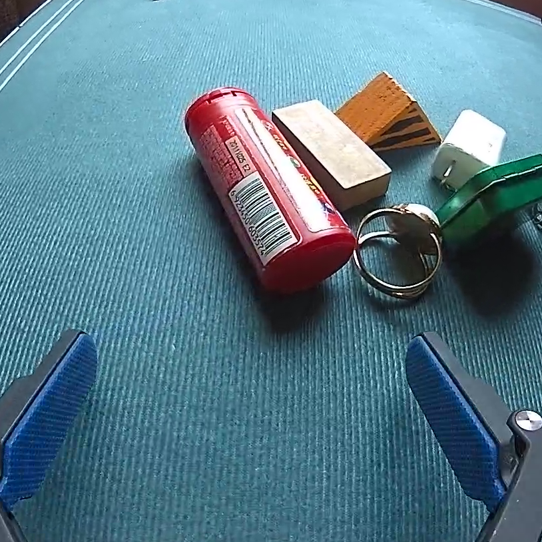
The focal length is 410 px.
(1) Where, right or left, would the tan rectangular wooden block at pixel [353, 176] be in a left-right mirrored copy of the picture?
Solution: left
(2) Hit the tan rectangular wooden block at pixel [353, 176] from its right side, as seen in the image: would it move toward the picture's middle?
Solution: yes
